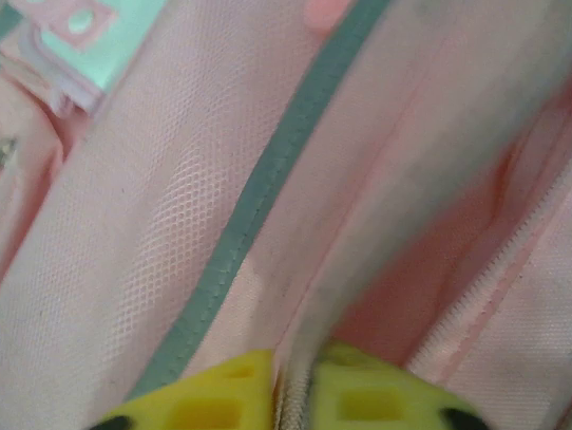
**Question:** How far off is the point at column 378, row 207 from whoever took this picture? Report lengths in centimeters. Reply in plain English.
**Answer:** The range from the camera to the point at column 378, row 207 is 9.4 cm.

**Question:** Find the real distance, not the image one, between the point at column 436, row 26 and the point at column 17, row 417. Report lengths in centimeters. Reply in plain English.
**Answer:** Straight-line distance, the point at column 436, row 26 to the point at column 17, row 417: 16.7 cm.

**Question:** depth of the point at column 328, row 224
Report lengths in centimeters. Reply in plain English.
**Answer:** The point at column 328, row 224 is at a depth of 10.2 cm.

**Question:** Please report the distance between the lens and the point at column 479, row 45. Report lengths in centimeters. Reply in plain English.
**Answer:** The depth of the point at column 479, row 45 is 9.7 cm.

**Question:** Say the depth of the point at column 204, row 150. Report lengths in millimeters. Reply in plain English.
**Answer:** The distance from the camera to the point at column 204, row 150 is 117 mm.

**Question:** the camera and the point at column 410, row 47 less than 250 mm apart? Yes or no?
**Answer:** Yes.

